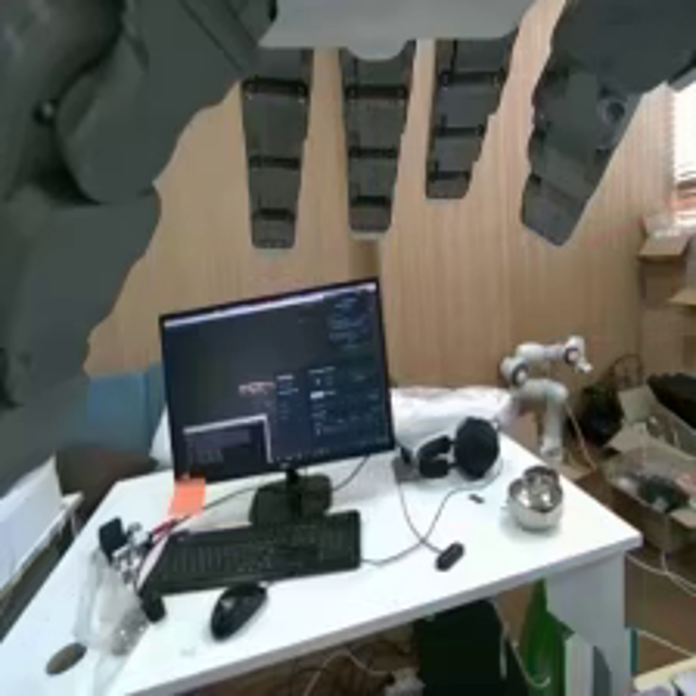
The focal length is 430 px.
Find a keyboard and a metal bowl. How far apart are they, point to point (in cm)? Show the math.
Keyboard: pixel (191, 560), depth ≈ 87.7 cm
Metal bowl: pixel (535, 501), depth ≈ 85.4 cm
Offset in the image plane ≈ 71.1 cm
Depth offset = 87.7 − 85.4 = 2.3 cm
Distance = √(offset in the image plane² + depth offset²) = √(71.1² + 2.3²) = 71.1 cm
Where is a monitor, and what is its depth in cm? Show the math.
Location: (287, 383)
Edge pixels: (168, 410), (387, 385)
Apparent span = √((387 − 168)² + (410 − 385)²) = 220 px
Actual span ≈ 52.7 cm
Depth = focal length × actual span ÷ apparent span = 430 × 52.7 ÷ 220 = 103.0 cm
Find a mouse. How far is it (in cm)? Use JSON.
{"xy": [234, 607], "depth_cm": 71.2}
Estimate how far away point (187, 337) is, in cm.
101.5
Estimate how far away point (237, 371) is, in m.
1.020
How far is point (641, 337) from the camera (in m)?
3.106
